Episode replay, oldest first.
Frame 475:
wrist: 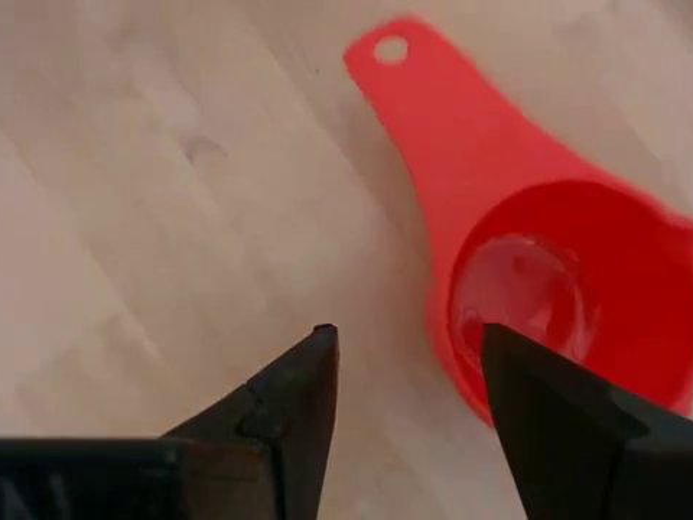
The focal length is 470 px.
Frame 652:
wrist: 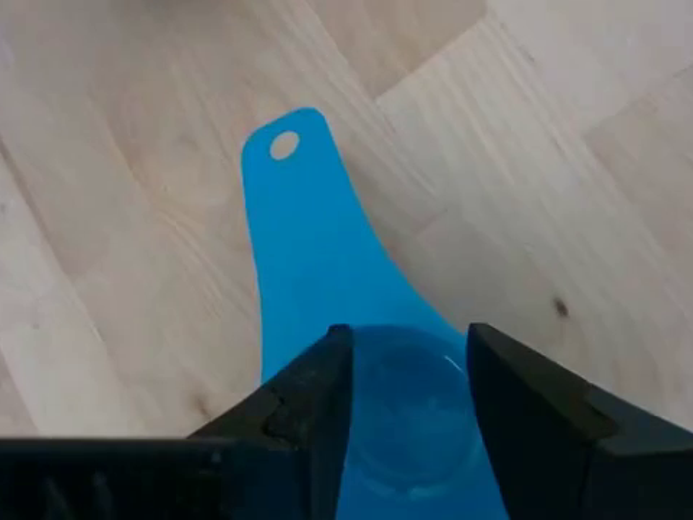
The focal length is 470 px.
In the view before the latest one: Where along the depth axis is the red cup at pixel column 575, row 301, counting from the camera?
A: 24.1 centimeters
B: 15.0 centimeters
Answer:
B
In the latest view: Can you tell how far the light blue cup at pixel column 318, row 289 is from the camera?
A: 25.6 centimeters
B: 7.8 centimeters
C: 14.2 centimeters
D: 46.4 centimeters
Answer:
C
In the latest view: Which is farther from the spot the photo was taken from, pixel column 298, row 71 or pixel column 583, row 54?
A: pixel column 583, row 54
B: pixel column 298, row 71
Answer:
B
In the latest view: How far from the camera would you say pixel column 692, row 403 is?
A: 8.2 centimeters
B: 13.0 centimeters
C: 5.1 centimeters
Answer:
B
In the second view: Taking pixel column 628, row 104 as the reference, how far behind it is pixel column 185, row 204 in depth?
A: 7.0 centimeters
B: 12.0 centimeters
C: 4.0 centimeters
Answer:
C
